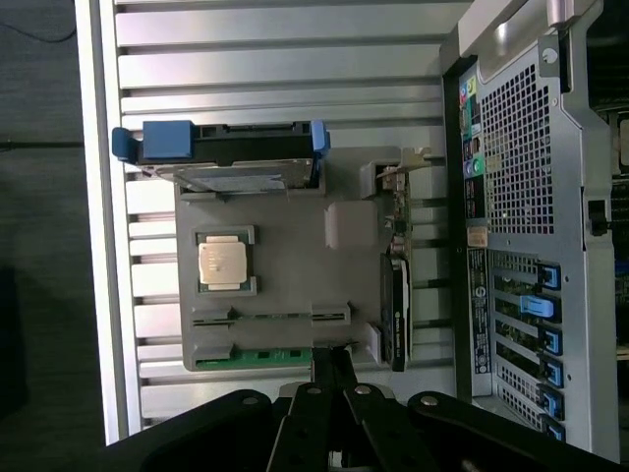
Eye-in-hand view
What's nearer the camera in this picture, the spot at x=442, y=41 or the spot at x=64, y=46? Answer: The spot at x=442, y=41.
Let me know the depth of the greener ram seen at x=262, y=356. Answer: Approximately 0.358 m.
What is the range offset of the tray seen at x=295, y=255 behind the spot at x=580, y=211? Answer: Approximately 0.155 m.
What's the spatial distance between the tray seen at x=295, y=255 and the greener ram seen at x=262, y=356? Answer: Approximately 0.099 m.
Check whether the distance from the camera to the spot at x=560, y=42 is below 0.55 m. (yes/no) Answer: Yes.
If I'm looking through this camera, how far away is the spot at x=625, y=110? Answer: Approximately 0.356 m.
